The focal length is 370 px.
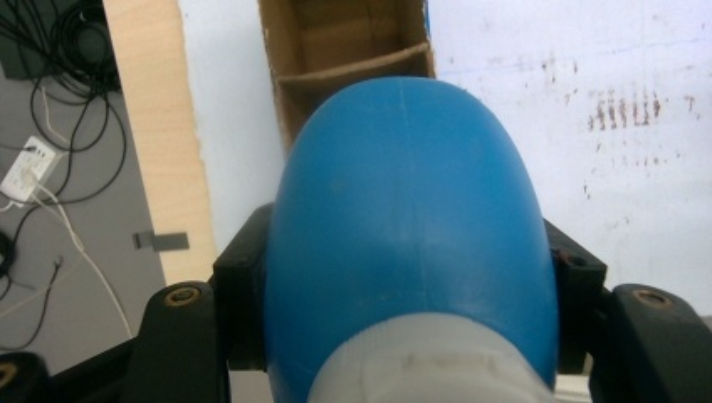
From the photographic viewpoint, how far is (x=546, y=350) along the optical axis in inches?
2.56

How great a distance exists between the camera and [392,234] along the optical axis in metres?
0.064

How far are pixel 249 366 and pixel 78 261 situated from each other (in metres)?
1.391

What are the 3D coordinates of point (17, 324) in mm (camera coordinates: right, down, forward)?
(-1122, 407, 1201)

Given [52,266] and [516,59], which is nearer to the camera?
[516,59]

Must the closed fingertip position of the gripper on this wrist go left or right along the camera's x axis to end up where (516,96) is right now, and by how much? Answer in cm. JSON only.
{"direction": "right", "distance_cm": 15.6}

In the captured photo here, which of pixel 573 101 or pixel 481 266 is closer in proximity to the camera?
pixel 481 266

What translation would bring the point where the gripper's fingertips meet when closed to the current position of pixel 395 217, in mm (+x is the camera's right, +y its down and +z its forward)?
(-3, -5, -49)

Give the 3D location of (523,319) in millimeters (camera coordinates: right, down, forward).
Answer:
(29, 20, 63)

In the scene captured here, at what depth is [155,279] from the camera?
115.0cm

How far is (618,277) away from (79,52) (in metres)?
1.302

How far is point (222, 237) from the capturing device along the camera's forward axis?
424 millimetres

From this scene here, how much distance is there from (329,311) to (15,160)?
145.5 centimetres

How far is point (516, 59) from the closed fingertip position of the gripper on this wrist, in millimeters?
336

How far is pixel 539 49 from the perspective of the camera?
1.205 feet

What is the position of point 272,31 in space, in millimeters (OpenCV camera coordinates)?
(-54, -111, 236)

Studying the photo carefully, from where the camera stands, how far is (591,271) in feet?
0.228

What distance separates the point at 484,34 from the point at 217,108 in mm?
290

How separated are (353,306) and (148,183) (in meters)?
0.445

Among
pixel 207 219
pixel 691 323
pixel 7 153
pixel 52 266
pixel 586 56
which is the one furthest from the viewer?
pixel 52 266

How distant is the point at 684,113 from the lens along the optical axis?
14.67 inches

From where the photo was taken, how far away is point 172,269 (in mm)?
449

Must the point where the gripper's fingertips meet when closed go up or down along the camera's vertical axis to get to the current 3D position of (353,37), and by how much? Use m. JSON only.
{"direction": "up", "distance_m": 0.173}

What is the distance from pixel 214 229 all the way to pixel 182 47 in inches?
7.98

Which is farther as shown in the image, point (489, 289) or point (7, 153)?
point (7, 153)

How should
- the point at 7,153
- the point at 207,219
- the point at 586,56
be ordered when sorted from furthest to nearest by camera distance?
the point at 7,153
the point at 207,219
the point at 586,56

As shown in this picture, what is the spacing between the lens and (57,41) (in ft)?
3.181
